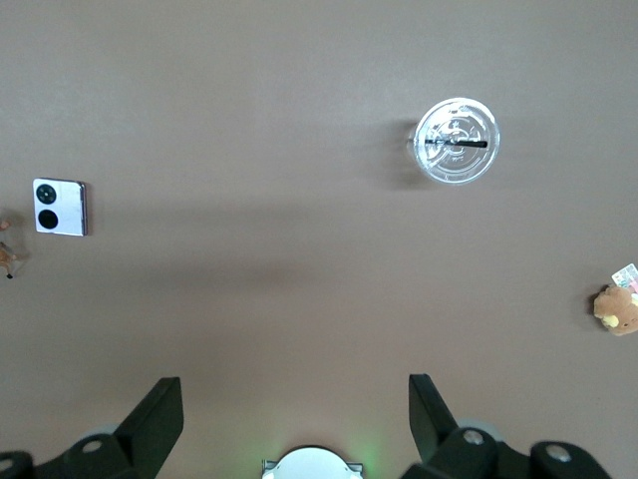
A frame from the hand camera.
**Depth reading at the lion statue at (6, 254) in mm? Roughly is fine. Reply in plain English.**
The lion statue at (6, 254) is at a depth of 618 millimeters.

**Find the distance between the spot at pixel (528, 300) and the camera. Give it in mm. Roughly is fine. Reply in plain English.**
The distance from the camera to the spot at pixel (528, 300) is 626 millimeters.

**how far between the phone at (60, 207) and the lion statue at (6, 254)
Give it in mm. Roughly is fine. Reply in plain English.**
The distance from the phone at (60, 207) to the lion statue at (6, 254) is 130 millimeters.

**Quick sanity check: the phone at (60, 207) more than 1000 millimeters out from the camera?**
no

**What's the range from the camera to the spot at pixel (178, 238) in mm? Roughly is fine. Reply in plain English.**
The spot at pixel (178, 238) is at a depth of 618 millimeters.

